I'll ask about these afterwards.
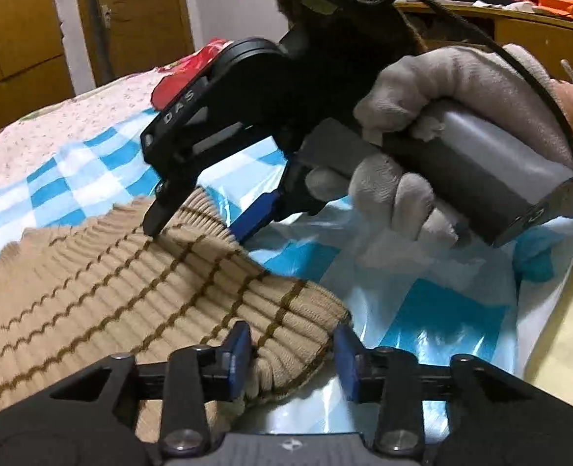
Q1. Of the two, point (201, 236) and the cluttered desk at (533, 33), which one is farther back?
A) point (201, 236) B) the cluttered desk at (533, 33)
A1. B) the cluttered desk at (533, 33)

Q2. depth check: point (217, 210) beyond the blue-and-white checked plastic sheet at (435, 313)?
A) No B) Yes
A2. B) Yes

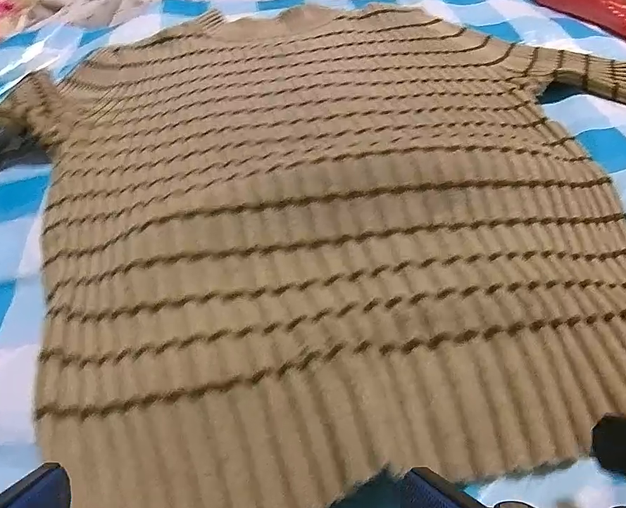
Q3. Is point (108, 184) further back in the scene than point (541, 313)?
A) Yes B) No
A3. A) Yes

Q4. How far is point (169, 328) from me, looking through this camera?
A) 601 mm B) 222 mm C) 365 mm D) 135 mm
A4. B) 222 mm

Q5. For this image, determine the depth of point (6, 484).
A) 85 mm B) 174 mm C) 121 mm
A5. B) 174 mm

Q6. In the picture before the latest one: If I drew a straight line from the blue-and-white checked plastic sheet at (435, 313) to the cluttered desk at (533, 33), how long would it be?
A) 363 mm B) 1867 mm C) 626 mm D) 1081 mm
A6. D) 1081 mm

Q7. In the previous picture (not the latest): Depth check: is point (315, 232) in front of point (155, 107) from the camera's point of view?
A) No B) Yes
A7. B) Yes

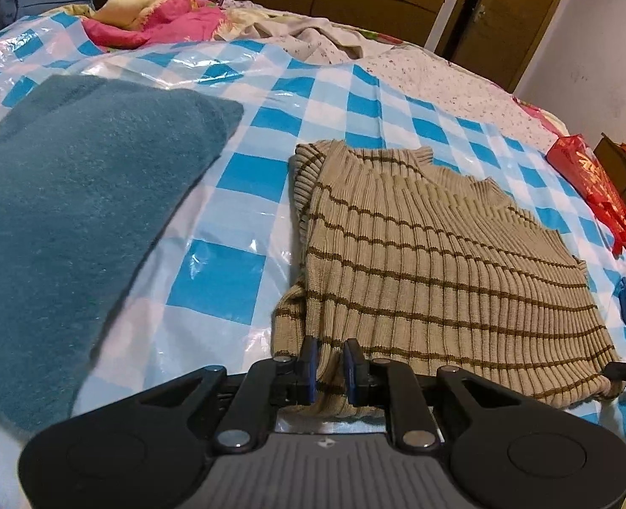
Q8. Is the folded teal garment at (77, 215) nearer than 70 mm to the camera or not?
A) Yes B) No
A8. B) No

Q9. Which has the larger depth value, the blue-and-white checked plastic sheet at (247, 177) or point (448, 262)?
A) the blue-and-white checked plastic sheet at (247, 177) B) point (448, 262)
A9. A) the blue-and-white checked plastic sheet at (247, 177)

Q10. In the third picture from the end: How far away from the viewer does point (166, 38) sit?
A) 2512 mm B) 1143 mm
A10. A) 2512 mm

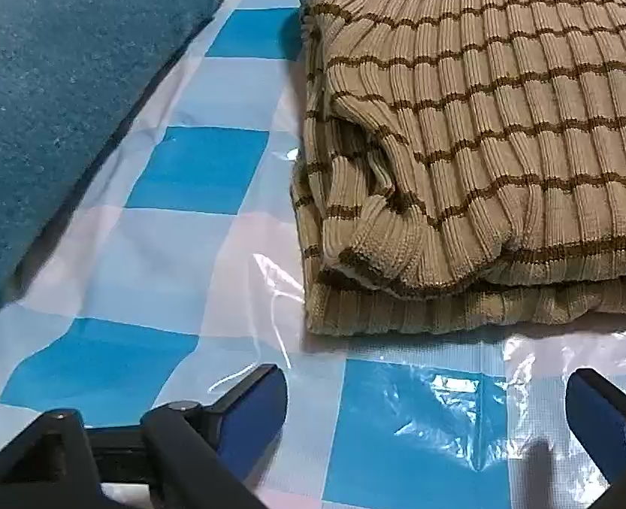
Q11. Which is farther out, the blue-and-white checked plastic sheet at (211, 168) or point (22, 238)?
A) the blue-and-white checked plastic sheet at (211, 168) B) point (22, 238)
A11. A) the blue-and-white checked plastic sheet at (211, 168)

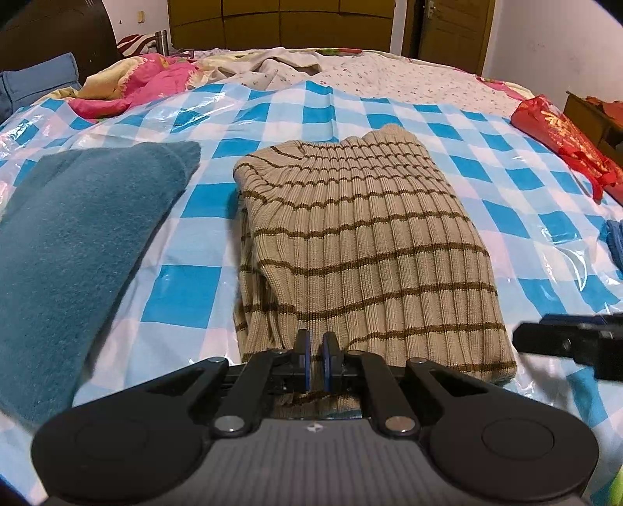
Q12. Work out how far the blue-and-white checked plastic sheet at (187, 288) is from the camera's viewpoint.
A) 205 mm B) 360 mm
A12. A) 205 mm

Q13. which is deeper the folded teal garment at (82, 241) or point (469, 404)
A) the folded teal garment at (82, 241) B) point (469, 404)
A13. A) the folded teal garment at (82, 241)

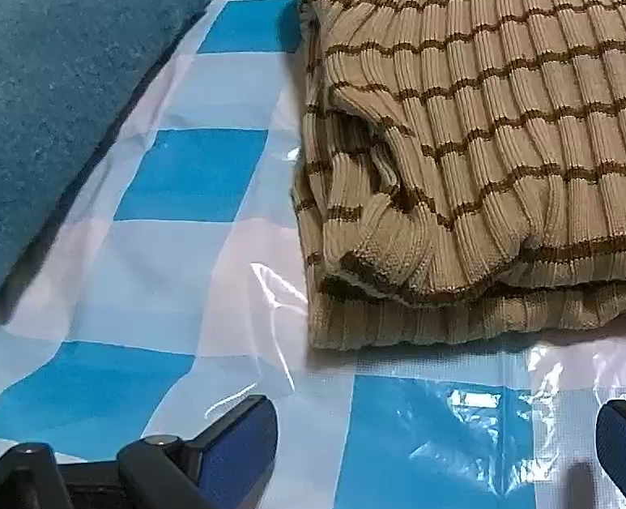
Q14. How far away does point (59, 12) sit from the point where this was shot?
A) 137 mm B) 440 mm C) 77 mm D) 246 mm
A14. D) 246 mm

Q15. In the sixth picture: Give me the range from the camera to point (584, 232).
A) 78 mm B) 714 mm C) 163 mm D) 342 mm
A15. C) 163 mm

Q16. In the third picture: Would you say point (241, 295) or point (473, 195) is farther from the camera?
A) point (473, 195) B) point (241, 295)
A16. A) point (473, 195)

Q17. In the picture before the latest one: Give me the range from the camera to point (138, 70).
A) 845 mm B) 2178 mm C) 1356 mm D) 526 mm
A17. D) 526 mm

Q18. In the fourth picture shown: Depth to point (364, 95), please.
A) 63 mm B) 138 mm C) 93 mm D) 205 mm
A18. D) 205 mm

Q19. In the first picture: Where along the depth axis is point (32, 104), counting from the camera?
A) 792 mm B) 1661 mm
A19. B) 1661 mm

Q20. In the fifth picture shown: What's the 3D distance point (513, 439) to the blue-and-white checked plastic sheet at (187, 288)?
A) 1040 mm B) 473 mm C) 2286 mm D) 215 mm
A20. D) 215 mm

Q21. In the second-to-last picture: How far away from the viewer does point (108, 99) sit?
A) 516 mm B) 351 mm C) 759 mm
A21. A) 516 mm

